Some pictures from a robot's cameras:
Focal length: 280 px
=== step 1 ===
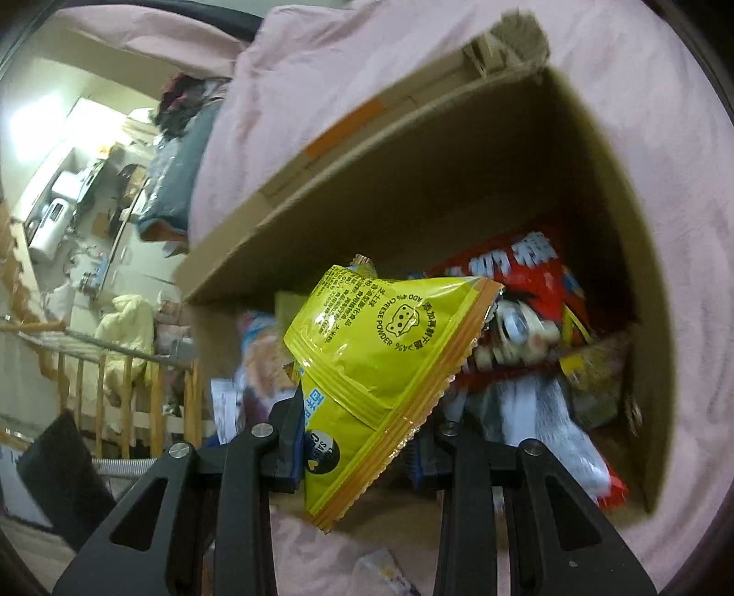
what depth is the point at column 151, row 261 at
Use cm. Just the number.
201.7
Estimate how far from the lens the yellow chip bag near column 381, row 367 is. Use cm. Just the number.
7.8
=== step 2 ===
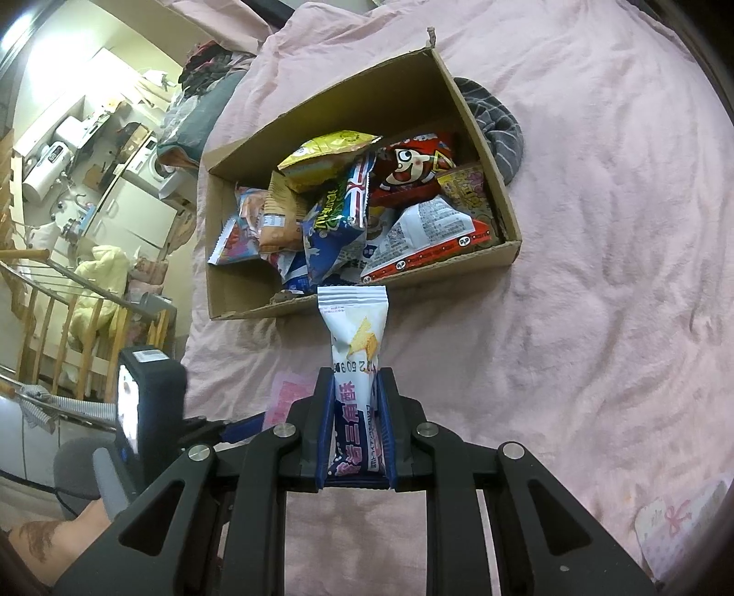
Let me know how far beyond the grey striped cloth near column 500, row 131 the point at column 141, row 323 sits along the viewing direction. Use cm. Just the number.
117.6
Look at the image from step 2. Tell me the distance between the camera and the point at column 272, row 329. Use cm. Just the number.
32.6
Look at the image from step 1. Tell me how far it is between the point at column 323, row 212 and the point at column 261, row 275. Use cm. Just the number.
8.7
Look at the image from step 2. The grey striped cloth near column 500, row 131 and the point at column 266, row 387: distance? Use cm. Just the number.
37.4
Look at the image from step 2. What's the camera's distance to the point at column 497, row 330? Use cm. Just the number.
20.5
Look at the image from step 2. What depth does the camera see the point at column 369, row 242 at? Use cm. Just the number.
21.0
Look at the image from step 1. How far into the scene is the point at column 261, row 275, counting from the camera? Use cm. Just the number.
20.3
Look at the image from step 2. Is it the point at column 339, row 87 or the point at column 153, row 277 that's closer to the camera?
point at column 339, row 87
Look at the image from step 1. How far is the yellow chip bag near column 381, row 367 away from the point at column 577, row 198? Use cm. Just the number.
12.8
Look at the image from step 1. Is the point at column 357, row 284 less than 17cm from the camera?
yes
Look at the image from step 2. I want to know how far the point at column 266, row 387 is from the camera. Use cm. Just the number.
29.8
